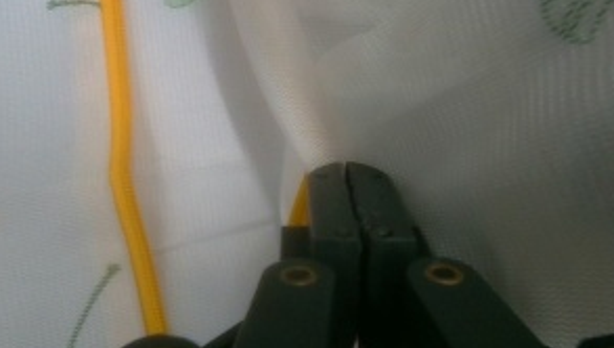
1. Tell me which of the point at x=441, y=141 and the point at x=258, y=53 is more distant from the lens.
The point at x=258, y=53
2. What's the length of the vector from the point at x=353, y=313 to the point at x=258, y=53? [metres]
Approximately 0.073m
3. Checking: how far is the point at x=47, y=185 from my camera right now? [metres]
Approximately 0.116m
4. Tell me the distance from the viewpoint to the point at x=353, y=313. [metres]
Approximately 0.082m
